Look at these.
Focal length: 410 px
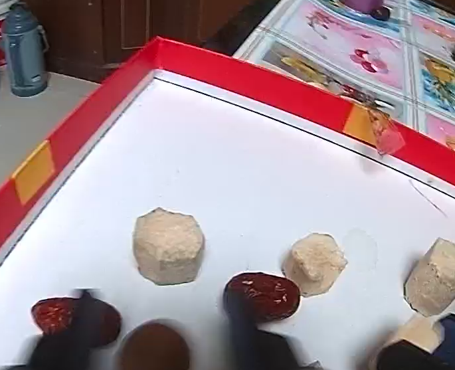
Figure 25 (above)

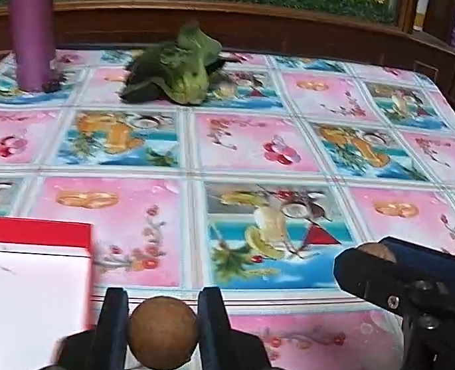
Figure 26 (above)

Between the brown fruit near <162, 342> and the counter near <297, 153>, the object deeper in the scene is the counter.
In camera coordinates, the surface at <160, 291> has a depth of 0.261 m.
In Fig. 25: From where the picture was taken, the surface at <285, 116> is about 0.244 m away.
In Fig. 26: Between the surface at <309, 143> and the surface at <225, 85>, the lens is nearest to the surface at <309, 143>.
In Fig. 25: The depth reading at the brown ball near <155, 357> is 0.127 m.
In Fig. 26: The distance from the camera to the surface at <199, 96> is 0.499 m.
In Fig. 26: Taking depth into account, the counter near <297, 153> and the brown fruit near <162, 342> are 0.357 m apart.
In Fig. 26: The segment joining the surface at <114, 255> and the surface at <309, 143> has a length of 0.271 m.
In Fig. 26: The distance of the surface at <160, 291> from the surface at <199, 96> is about 0.299 m.
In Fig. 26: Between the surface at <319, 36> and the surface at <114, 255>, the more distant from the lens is the surface at <319, 36>.
